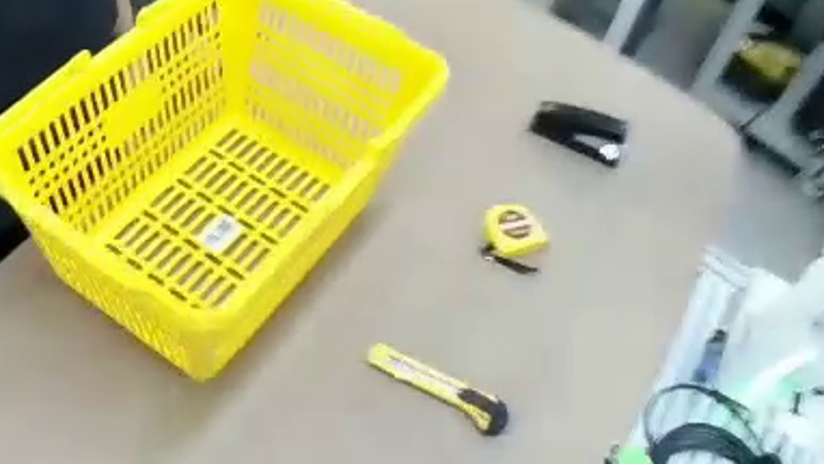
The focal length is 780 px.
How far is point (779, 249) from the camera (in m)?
2.06
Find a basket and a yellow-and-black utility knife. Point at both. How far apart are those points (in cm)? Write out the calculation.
Basket: pixel (186, 165), depth ≈ 81.5 cm
Yellow-and-black utility knife: pixel (484, 411), depth ≈ 70.2 cm
Offset across the image ≈ 37.9 cm
Depth offset = 81.5 - 70.2 = 11.3 cm
Distance = √(offset across the image² + depth offset²) = √(37.9² + 11.3²) = 39.5 cm
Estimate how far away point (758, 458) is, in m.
0.84
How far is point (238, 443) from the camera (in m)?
0.66
